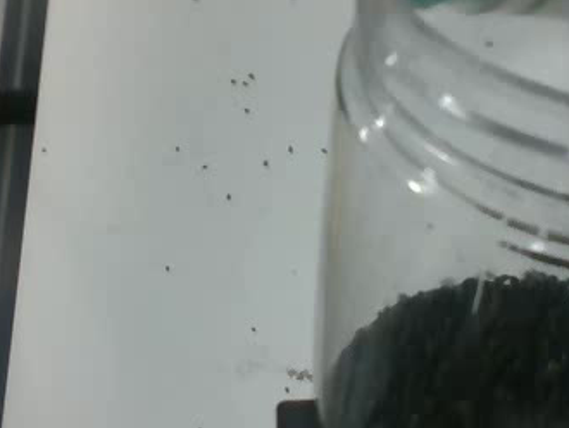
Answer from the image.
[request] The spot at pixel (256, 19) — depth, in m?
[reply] 0.500 m
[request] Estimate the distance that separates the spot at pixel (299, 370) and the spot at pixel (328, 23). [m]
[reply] 0.161 m
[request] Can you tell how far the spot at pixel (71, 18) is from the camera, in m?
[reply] 0.623 m
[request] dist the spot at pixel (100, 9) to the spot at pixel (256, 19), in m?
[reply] 0.136 m
